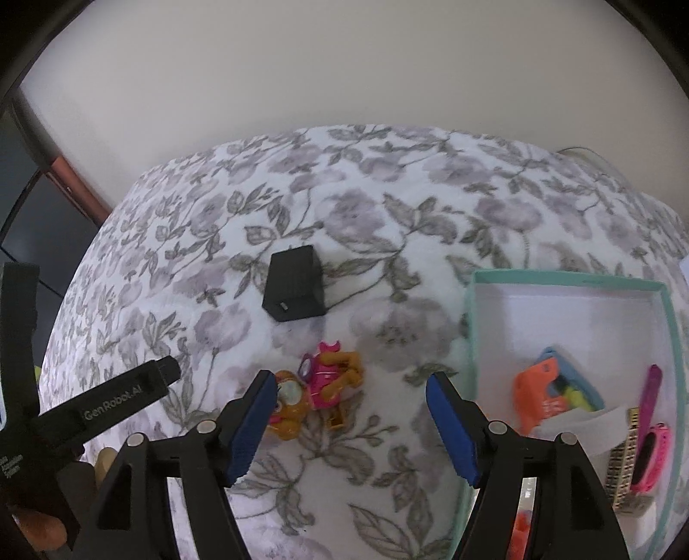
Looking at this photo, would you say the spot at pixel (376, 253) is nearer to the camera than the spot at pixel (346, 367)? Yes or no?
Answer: no
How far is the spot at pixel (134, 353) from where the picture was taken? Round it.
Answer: Roughly 0.23 meters from the viewpoint.
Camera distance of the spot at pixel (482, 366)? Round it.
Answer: 0.16 meters from the camera.
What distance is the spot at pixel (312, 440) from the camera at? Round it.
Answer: About 0.16 meters from the camera.
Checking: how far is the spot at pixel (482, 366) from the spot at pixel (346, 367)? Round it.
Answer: Approximately 0.09 meters.
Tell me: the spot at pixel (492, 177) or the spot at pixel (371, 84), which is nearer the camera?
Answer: The spot at pixel (492, 177) is closest.
